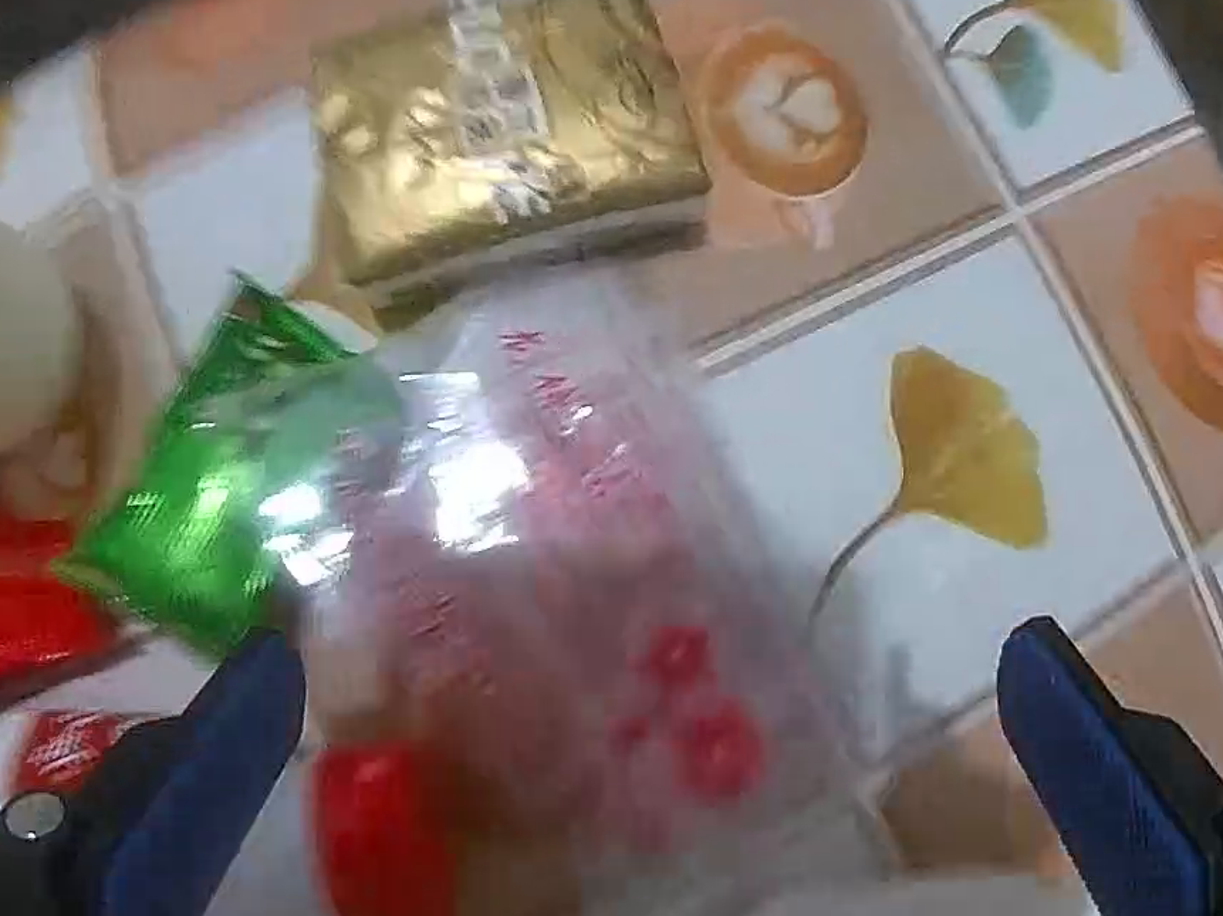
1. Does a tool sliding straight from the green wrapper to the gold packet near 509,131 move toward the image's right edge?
yes
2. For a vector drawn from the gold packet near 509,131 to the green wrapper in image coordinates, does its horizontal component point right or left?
left
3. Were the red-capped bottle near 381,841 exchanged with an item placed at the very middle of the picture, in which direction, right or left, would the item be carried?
left
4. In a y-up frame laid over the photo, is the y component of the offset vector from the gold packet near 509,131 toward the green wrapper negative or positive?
negative
